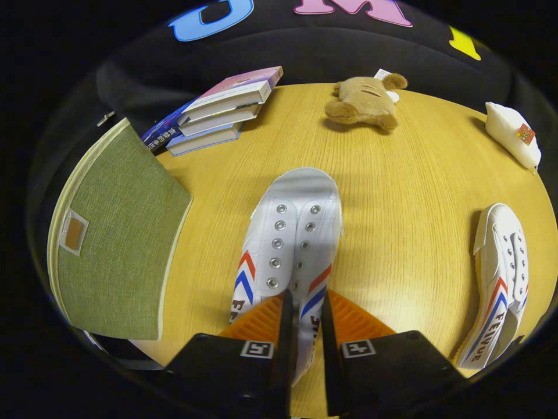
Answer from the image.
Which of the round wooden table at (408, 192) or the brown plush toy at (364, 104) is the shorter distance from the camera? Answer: The round wooden table.
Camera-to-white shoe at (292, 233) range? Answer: 15.1 centimetres.
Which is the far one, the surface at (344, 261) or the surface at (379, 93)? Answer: The surface at (379, 93).
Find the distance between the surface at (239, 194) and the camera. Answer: 26.3 centimetres.
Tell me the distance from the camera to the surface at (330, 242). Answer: 13.7 centimetres.
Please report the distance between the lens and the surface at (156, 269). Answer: 20.3 centimetres.
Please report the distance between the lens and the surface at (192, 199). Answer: 28.2 centimetres.
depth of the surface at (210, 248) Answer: 22.7 centimetres.
